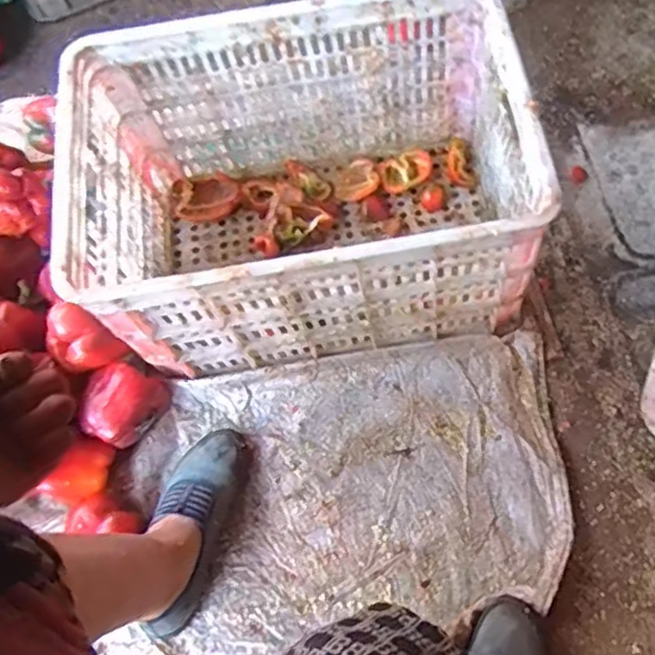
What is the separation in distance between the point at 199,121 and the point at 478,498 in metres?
0.633

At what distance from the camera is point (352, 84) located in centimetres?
91.2

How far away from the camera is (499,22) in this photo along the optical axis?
0.755 metres

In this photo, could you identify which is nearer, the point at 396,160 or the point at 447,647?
the point at 447,647

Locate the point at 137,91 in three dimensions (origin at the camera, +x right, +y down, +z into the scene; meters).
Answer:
(-0.239, -0.302, 0.889)

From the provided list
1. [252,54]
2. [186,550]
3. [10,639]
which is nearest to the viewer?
[10,639]

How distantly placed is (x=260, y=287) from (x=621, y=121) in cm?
68.2

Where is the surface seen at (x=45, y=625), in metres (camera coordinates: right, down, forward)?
(-0.184, 0.197, 0.465)

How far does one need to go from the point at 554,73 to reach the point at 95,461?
0.904 m

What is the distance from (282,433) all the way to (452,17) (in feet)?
1.878

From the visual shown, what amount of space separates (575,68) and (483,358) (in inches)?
21.26

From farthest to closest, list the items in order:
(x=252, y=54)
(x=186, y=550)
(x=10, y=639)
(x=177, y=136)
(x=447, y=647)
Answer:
1. (x=177, y=136)
2. (x=252, y=54)
3. (x=186, y=550)
4. (x=10, y=639)
5. (x=447, y=647)

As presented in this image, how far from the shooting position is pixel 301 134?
3.321 ft

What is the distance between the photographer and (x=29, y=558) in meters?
0.471

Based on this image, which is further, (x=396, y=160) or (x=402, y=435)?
(x=396, y=160)

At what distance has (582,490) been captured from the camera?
809 mm

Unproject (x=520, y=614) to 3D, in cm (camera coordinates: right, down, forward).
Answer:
(22.2, 32.9, 73.9)

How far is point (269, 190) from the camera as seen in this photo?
3.296 ft

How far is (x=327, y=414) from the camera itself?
892 millimetres

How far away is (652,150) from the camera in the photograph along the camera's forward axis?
98.2cm

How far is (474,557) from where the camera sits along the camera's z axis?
2.605 ft

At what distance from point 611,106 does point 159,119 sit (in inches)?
27.20
